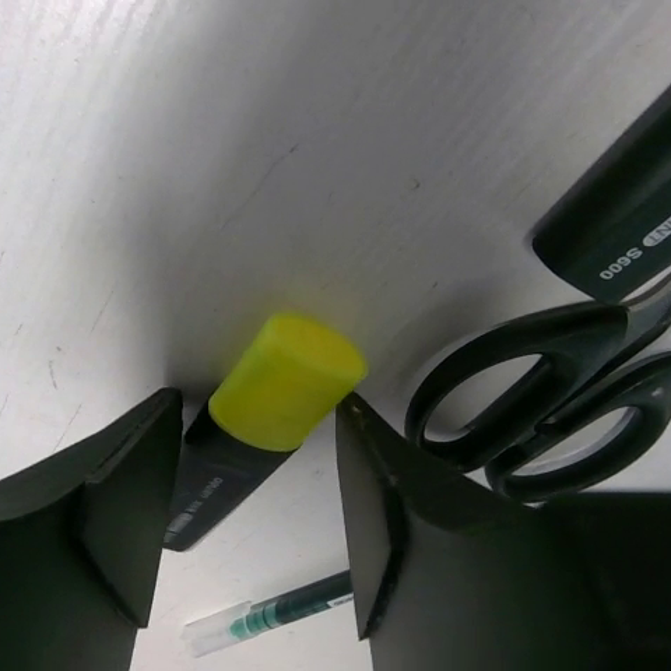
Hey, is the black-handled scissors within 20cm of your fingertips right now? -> yes
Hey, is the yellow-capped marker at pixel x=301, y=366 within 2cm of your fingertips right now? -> no
